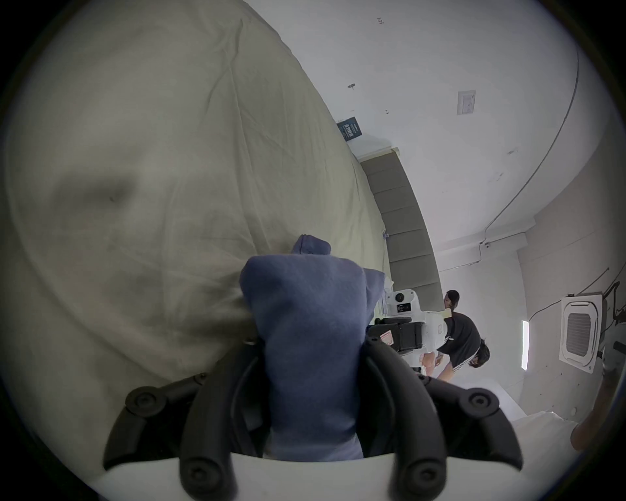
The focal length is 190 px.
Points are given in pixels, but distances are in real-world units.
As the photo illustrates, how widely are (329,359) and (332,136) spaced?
671mm

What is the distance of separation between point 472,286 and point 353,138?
3.88 m

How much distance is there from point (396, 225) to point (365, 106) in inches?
30.47

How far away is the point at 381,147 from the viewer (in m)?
1.24

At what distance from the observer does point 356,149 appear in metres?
1.26

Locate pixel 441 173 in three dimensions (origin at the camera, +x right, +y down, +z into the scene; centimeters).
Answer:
(129.7, -78.5, 148.3)

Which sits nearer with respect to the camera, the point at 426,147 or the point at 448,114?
the point at 448,114

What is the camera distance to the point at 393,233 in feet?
3.43

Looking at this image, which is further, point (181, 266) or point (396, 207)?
point (396, 207)

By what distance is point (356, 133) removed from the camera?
43.71 inches

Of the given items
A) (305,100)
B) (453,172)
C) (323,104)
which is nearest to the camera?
(305,100)

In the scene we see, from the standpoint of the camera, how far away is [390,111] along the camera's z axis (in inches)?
36.20

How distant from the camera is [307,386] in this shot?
0.07 m

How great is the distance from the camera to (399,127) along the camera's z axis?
104.5 centimetres

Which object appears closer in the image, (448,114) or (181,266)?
(181,266)

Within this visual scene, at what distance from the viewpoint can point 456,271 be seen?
3174 mm

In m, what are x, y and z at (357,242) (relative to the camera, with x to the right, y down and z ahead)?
(0.116, -0.020, 0.470)

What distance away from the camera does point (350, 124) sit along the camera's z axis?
1.03m

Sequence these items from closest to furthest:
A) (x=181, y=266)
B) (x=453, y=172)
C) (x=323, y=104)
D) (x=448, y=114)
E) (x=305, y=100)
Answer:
1. (x=181, y=266)
2. (x=305, y=100)
3. (x=323, y=104)
4. (x=448, y=114)
5. (x=453, y=172)

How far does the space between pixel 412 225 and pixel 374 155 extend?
2.091 ft

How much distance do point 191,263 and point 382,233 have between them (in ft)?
3.39

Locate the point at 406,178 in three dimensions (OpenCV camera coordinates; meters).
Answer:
(0.627, -0.483, 1.093)

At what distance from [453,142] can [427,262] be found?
1.14 meters
